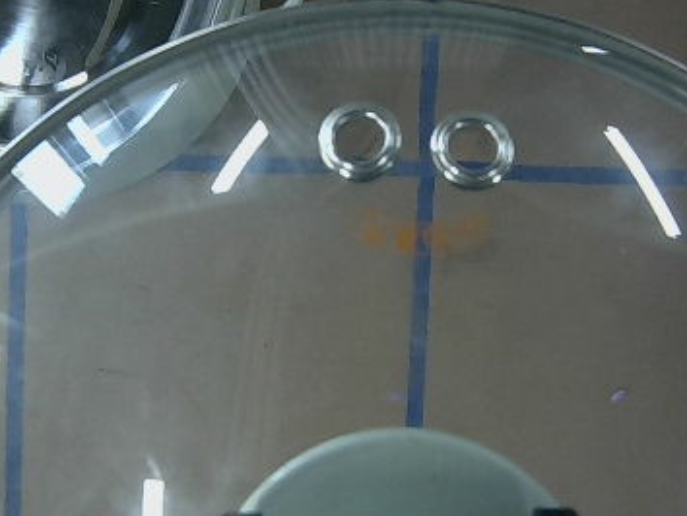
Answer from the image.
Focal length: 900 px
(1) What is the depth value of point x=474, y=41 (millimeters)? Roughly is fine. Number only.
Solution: 202
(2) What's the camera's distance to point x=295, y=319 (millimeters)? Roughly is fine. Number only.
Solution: 499
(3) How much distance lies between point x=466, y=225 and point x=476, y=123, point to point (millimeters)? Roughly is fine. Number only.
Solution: 287
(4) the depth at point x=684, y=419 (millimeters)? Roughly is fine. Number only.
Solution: 527
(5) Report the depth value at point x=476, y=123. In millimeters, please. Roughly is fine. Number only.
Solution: 227
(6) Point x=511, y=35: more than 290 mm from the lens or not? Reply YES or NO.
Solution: NO
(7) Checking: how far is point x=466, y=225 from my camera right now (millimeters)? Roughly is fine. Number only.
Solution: 511
